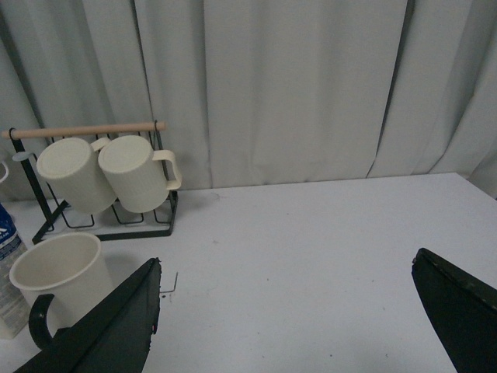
| end effector tip to the cup near 130,163 distance (cm) | 37.3 |
